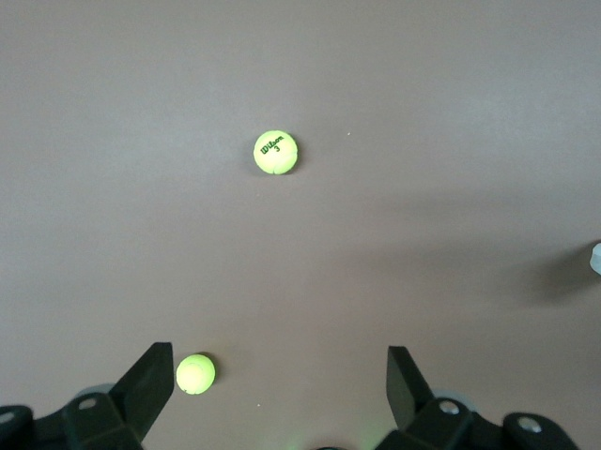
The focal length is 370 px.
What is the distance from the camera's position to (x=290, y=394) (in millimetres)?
689

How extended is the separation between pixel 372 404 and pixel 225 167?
515 millimetres

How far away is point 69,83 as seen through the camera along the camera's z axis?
0.606m

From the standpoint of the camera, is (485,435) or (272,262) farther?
(272,262)

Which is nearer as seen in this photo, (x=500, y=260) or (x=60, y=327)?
(x=500, y=260)

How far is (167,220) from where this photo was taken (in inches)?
25.22

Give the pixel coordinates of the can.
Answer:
(595, 258)

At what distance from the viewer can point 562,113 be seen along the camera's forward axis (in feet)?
1.917

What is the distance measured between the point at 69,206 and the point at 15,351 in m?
0.314

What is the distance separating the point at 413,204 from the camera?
2.030 feet

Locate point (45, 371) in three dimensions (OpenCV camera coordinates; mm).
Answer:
(-502, 278, 702)

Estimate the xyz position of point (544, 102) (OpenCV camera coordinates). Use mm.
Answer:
(389, -205, 582)

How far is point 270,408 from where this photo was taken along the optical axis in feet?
2.284

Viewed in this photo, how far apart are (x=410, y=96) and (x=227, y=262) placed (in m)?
0.419

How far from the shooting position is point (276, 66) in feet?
1.932

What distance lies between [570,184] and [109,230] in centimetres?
79.9

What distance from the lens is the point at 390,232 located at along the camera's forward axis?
2.062ft
